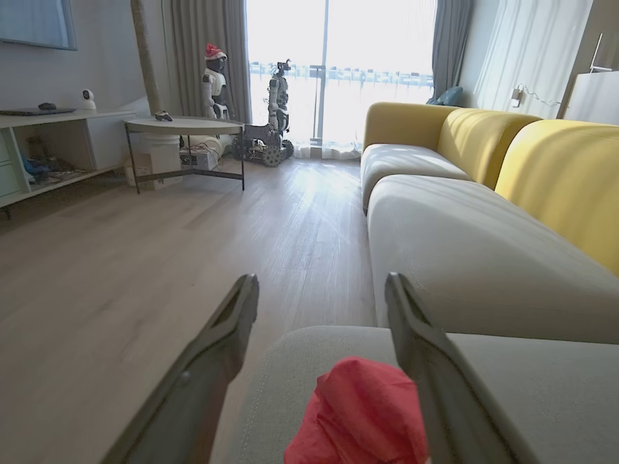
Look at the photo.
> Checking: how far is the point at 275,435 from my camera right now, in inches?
Approximately 14 inches.
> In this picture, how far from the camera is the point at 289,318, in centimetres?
Approximately 107 centimetres.
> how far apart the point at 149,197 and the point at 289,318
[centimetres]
Approximately 154 centimetres.
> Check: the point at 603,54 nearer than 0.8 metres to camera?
No.
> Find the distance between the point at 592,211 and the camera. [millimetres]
Approximately 838 millimetres.
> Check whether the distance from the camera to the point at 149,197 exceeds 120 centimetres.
Yes.
